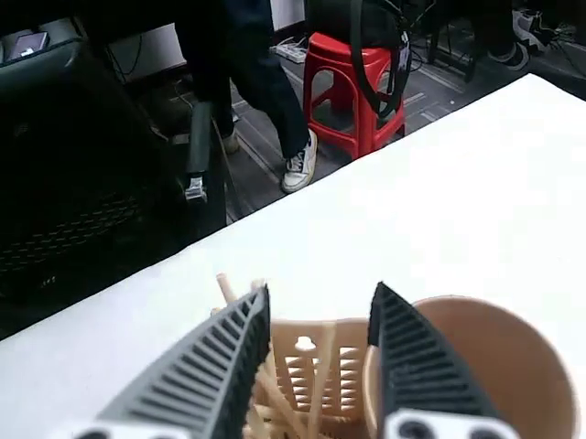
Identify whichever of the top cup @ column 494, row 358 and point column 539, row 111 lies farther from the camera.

point column 539, row 111

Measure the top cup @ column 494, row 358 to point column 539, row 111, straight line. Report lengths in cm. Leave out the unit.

44.8

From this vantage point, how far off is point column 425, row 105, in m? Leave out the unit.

1.652

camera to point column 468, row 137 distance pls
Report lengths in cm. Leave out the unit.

49.9

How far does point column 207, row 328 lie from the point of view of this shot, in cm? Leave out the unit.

10.4

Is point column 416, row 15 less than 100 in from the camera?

Yes

